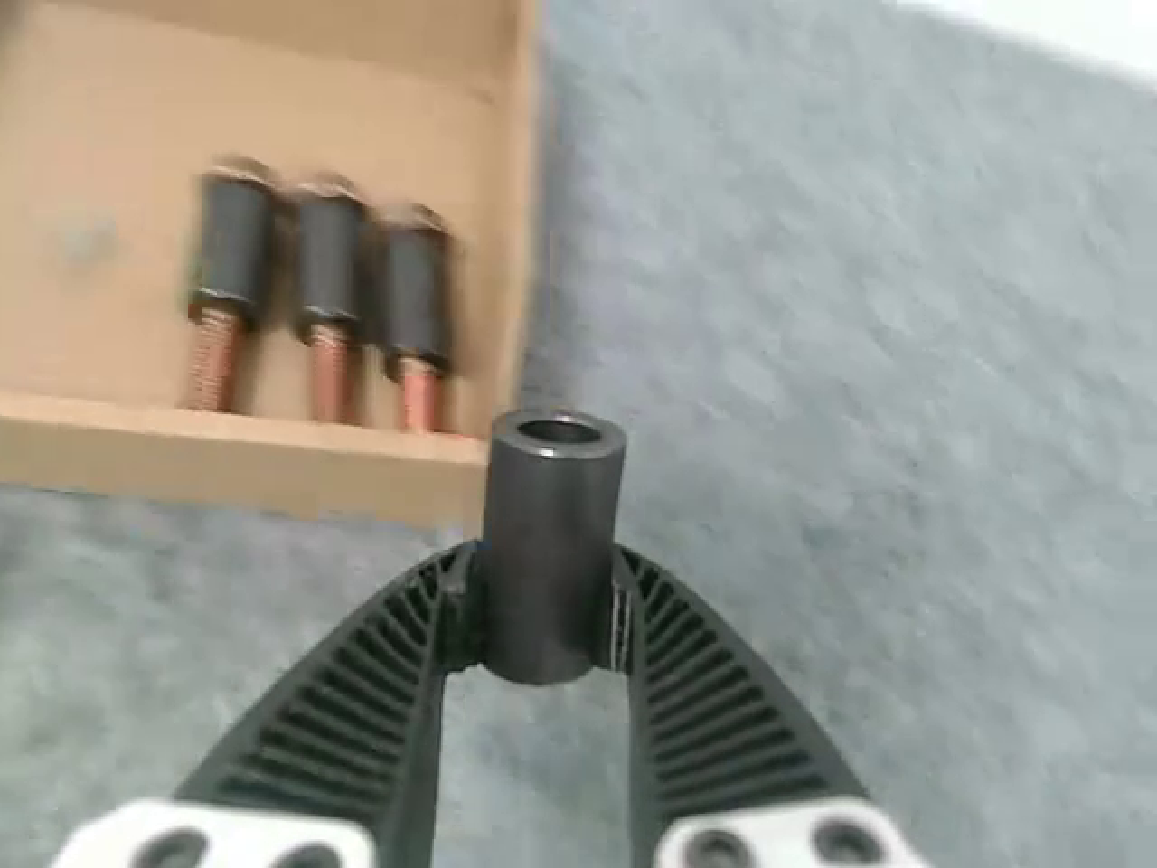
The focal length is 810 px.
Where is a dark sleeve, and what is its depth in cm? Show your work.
Location: (546, 532)
Edges: (538, 685), (560, 411)
Size in pixels = √((560 − 538)² + (685 − 411)²) = 275 px
Actual size ≈ 4.0 cm
Distance = focal length × actual size ÷ size in pixels = 810 × 4.0 ÷ 275 = 11.8 cm
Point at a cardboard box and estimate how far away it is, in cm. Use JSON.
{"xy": [273, 462], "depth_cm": 16.7}
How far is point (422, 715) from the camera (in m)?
0.09
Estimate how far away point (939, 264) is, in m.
0.29
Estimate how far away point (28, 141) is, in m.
0.23
